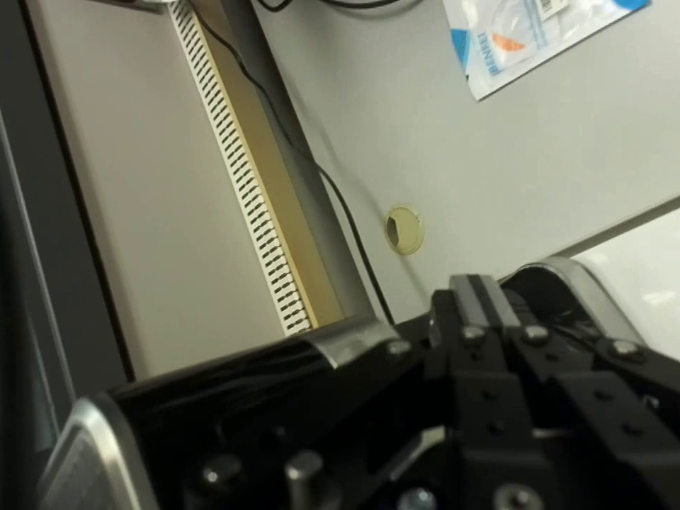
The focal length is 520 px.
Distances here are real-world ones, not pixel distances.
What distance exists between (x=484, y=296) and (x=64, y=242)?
562mm

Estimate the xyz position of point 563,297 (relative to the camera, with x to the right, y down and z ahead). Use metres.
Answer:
(0.161, 0.030, 0.363)

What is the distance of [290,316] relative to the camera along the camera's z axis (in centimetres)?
66.7

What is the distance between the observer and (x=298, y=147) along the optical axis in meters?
0.780

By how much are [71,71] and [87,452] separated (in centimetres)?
63.1

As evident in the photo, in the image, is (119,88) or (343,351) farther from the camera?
(119,88)

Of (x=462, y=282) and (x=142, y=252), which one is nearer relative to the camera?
(x=462, y=282)

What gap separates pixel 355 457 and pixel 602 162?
480 millimetres

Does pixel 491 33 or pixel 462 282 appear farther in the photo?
pixel 491 33

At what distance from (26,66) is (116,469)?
638 mm

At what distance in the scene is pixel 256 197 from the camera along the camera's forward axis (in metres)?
0.696

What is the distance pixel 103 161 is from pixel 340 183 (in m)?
0.309

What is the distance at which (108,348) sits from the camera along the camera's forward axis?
578 millimetres

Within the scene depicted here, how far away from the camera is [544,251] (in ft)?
1.782

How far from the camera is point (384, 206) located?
710mm

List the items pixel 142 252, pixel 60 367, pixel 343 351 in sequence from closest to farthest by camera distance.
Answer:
pixel 343 351 → pixel 60 367 → pixel 142 252

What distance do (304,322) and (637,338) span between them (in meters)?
0.388

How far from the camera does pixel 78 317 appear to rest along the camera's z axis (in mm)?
572

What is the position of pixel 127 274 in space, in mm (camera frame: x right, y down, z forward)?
(-245, 23, 624)

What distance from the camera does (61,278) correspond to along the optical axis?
58.0cm

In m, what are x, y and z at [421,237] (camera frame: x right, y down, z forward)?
(0.106, -0.022, 0.666)

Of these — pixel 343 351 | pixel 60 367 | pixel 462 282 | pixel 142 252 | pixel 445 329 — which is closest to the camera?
pixel 445 329

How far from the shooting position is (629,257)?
372 millimetres
